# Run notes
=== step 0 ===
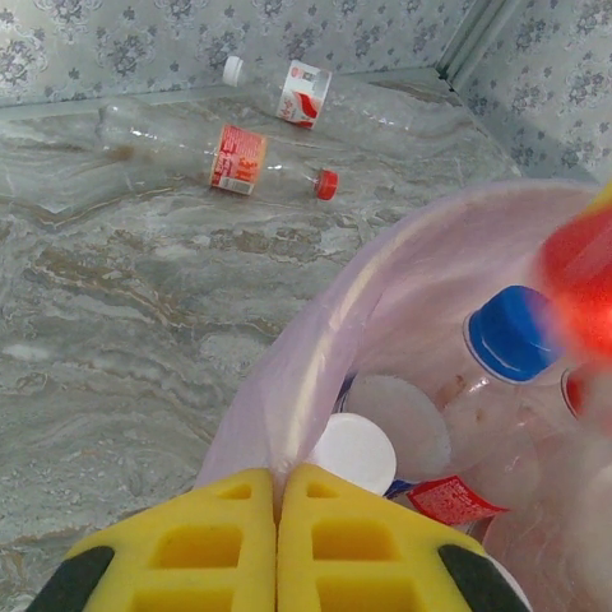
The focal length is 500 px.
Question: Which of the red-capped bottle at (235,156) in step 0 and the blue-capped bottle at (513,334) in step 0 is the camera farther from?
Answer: The red-capped bottle.

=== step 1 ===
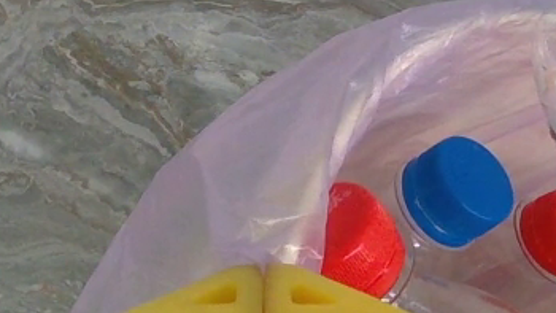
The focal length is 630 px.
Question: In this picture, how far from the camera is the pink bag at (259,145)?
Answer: 114 millimetres.

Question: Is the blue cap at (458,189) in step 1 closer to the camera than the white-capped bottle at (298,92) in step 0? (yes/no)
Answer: Yes.

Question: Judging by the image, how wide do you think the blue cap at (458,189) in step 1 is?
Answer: 30 millimetres.

